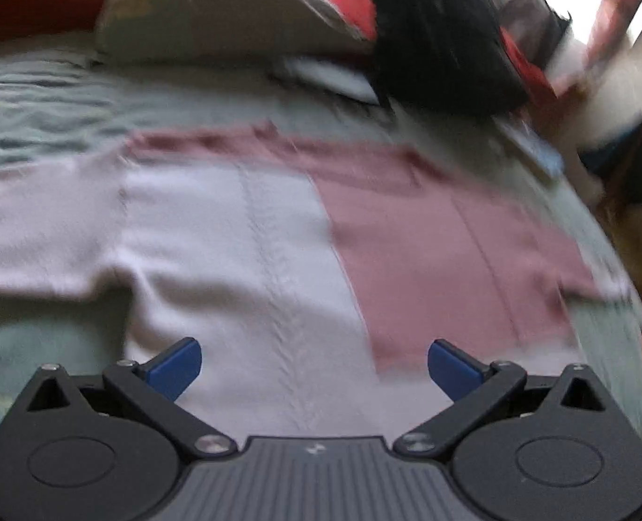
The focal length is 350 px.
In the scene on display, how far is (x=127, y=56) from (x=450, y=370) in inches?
20.86

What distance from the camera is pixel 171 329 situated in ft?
0.606

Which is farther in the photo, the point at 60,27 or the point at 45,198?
the point at 60,27

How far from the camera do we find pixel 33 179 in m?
0.210

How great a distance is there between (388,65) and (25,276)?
60.5 cm

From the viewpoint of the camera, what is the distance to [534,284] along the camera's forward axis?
1.166 feet

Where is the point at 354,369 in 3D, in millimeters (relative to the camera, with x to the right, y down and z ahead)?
(22, 70, 216)

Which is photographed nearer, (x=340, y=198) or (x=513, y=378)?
(x=513, y=378)

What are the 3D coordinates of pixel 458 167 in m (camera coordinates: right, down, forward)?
(0.212, -0.144, 0.496)

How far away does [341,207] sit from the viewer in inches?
12.39

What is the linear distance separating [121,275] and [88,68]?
37.8cm

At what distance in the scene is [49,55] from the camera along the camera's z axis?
33.9 centimetres

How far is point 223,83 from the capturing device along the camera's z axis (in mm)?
417

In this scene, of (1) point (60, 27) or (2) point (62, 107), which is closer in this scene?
(2) point (62, 107)

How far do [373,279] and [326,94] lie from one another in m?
0.350

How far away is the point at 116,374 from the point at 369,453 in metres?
0.070

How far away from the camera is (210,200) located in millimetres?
261

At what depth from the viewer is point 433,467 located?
52 mm

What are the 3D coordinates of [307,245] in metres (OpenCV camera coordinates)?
(-0.010, -0.012, 0.270)

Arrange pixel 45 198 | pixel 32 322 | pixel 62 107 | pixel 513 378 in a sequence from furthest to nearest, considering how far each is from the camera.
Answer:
1. pixel 62 107
2. pixel 45 198
3. pixel 32 322
4. pixel 513 378

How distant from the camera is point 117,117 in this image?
11.92 inches

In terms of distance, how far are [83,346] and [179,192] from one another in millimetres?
140

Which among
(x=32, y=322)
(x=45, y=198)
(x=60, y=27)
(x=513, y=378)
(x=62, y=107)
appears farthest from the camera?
(x=60, y=27)
